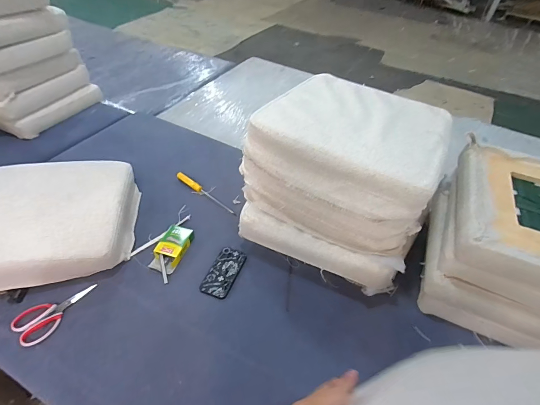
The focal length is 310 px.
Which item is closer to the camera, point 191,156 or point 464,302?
point 464,302

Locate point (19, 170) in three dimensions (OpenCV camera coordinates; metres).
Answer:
(-0.775, -0.096, 1.007)

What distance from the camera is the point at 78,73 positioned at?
1470 mm

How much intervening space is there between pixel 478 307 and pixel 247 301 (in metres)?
0.598

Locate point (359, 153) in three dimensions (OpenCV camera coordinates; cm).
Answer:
(20.5, -11.2, 71.2)

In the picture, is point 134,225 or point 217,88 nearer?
point 134,225

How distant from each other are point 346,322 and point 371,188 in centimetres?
38.3

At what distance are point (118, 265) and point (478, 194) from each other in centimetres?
97.8

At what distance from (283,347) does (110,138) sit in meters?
1.169

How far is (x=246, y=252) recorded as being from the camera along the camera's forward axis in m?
0.989

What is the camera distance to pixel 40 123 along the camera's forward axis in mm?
1386

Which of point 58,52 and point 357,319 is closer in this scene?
point 357,319

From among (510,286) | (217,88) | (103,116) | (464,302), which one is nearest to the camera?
(510,286)

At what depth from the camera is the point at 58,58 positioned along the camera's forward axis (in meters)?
1.367

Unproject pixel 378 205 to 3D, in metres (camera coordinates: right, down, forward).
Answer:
(0.250, 0.008, 0.710)

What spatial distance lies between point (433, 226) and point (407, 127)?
0.356 metres

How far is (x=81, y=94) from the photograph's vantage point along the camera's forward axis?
1507mm

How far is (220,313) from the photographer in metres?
0.840

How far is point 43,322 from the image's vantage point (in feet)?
2.595

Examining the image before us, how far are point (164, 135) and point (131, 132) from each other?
0.148 metres

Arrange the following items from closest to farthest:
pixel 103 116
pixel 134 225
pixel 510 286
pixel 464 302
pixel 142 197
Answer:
pixel 510 286
pixel 464 302
pixel 134 225
pixel 142 197
pixel 103 116

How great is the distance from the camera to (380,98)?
3.077 feet

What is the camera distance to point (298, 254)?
0.859 m
